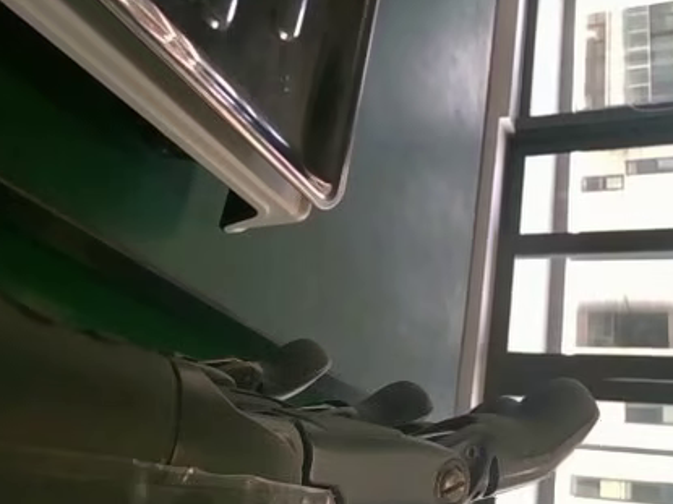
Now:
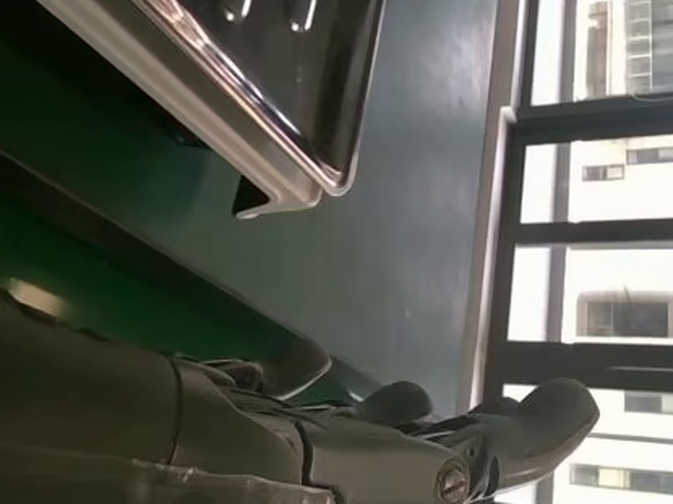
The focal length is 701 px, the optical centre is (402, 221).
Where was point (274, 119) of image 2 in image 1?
[261, 131]
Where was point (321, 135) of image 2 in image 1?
[311, 147]
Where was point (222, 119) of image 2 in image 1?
[207, 130]
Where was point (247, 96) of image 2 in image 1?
[234, 109]
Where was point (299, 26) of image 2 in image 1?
[287, 35]
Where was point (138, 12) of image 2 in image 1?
[116, 20]
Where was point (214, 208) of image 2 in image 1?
[202, 223]
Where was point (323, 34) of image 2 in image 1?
[313, 44]
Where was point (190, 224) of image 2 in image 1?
[177, 240]
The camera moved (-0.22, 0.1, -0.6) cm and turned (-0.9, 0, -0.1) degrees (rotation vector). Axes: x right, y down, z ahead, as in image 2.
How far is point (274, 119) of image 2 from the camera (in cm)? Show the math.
Match in image 1: (261, 131)
Lens distortion: small
Without the rotation = (261, 131) rotated by (0.9, 0, 0.1) degrees = (261, 120)
Shift in x = 261 - 274 = -13 px
Pixels from centre = 261 - 402 = -141 px
Depth = (focal length · move right - pixels from centre · move ahead) / shift = (701 · (-0.22) - (-141) · (-0.6)) / (-13) = (-154.22 - 84.6) / (-13) = -238.82 / (-13) = 18.4 cm
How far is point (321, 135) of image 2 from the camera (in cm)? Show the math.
Match in image 1: (311, 147)
Lens distortion: small
Without the rotation = (311, 147) rotated by (0.9, 0, 0.1) degrees = (311, 136)
Shift in x = 311 - 321 = -10 px
Pixels from centre = 311 - 402 = -91 px
Depth = (focal length · move right - pixels from centre · move ahead) / shift = (701 · (-0.22) - (-91) · (-0.6)) / (-10) = (-154.22 - 54.6) / (-10) = -208.82 / (-10) = 20.9 cm
